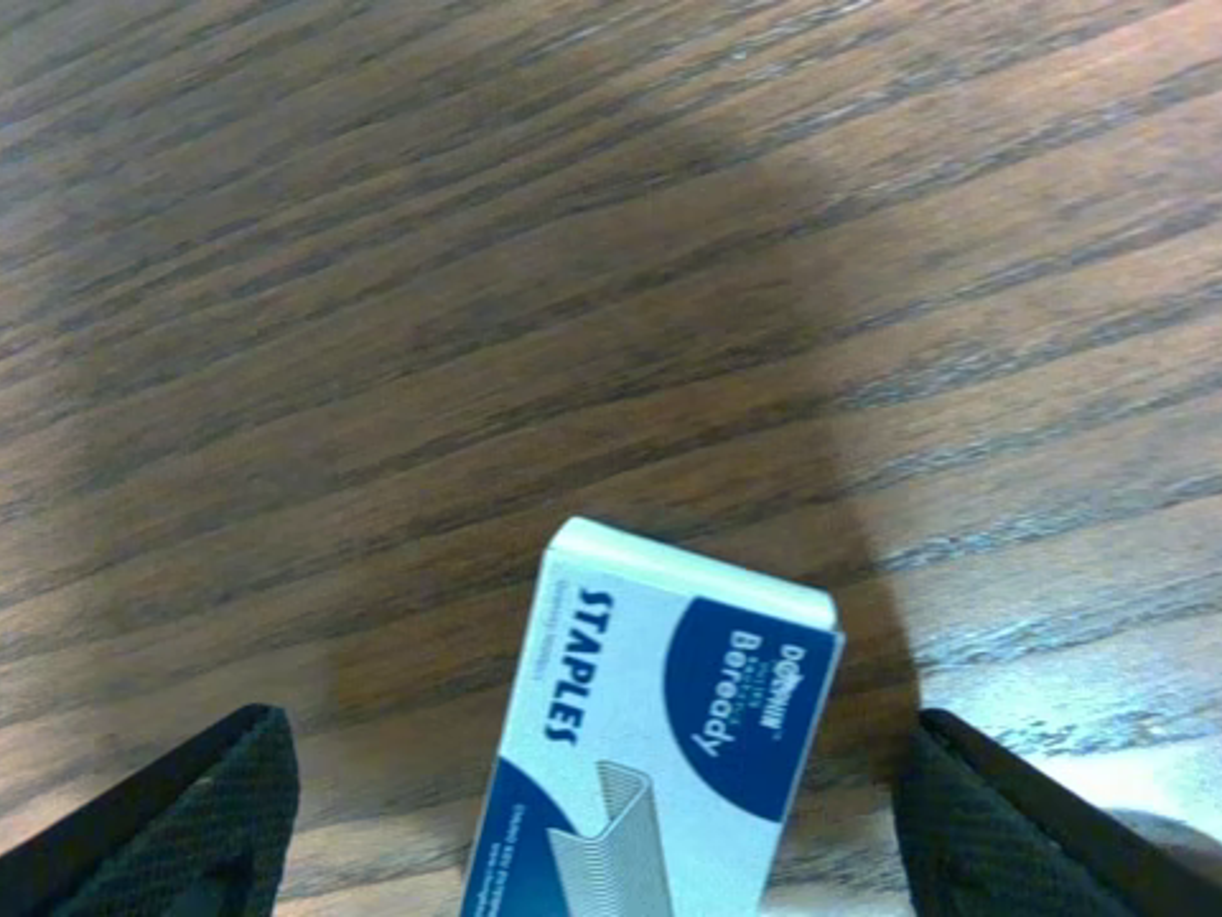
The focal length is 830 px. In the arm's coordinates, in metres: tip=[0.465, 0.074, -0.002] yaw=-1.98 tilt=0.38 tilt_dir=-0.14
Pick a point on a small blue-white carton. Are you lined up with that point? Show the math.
Small blue-white carton: at (681, 648)
Going straight down, the gripper lands at: (580, 751)
Error right in the picture ≈ 0.011 m
Error up in the picture ≈ 0.016 m
Picture right, in the arm's axes = (cos(yaw), sin(yaw)) = (cos(-1.98), sin(-1.98)) = (-0.398, -0.917)
Picture up, in the arm's axes = (-sin(yaw), cos(yaw)) = (0.917, -0.398)
Move = error right × picture right + error up × picture up = 0.011 × (-0.398, -0.917) + 0.016 × (0.917, -0.398) = (0.010, -0.016) m
Goal = tip + move = (0.465, 0.074) + (0.010, -0.016) = (0.475, 0.058) m
Length of the move = √(0.010² + (-0.016)²) = 0.019 m
Lined up (within 0.02 m)? 0.019 < 0.02, so yes
